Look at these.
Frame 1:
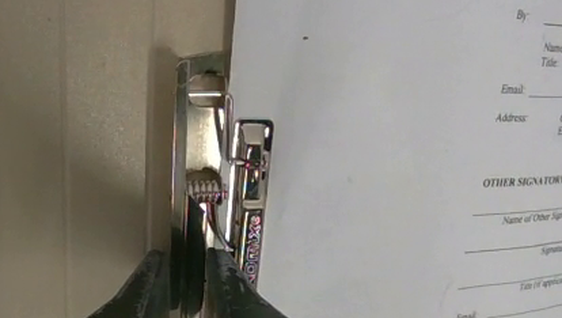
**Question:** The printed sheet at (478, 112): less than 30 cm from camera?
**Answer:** yes

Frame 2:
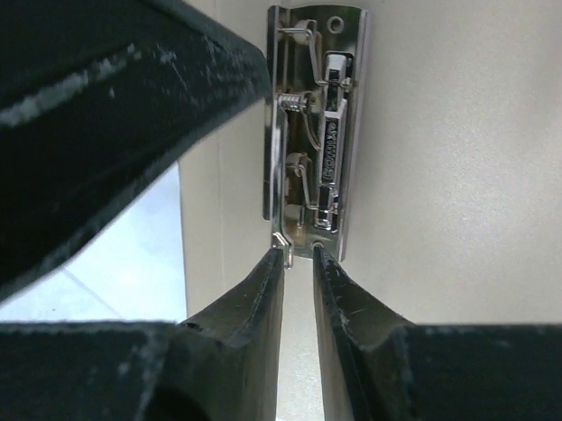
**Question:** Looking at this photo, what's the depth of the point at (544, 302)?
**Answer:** 15.1 cm

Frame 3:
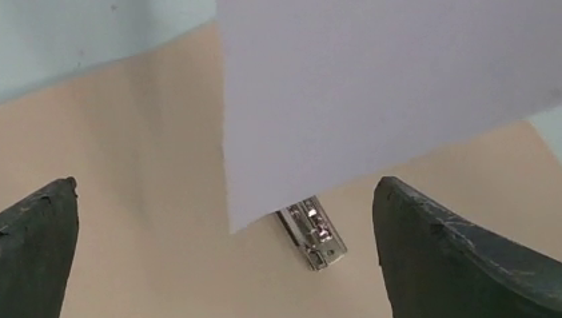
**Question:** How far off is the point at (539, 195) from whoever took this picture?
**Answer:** 46.7 cm

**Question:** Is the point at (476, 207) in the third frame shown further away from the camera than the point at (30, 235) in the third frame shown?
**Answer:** yes

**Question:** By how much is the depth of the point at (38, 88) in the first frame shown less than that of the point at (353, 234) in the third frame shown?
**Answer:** 29.7 cm

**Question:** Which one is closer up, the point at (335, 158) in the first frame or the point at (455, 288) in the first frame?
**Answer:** the point at (335, 158) in the first frame

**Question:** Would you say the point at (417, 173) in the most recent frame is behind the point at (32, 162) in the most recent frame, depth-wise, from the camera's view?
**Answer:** yes

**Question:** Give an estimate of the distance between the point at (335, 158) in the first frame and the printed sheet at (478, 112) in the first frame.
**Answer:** 5.2 cm

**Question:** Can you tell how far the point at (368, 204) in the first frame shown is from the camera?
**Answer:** 17.6 cm

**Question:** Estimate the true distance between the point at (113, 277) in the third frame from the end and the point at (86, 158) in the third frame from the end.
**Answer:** 3.1 cm

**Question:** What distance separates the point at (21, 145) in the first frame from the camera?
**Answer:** 12.2 cm

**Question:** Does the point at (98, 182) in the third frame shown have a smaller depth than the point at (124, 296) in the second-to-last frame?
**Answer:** no

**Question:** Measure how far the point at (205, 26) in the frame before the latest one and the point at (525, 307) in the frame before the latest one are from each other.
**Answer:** 15.7 cm

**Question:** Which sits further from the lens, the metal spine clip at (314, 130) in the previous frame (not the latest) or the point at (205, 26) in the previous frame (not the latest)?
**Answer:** the metal spine clip at (314, 130) in the previous frame (not the latest)

